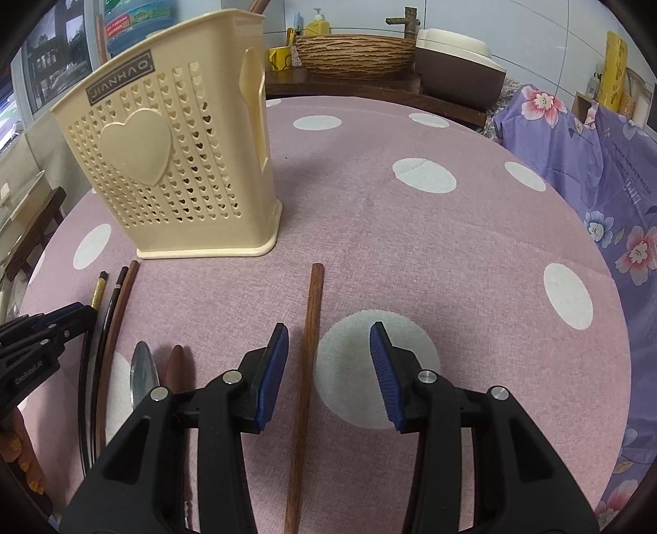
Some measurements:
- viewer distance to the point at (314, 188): 224 millimetres
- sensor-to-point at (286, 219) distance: 198 millimetres
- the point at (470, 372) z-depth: 120 millimetres
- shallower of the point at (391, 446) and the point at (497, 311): the point at (391, 446)
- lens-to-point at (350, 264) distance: 169 millimetres
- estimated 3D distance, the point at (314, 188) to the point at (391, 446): 208 millimetres
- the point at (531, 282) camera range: 154 millimetres
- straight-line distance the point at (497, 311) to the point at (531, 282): 52 millimetres
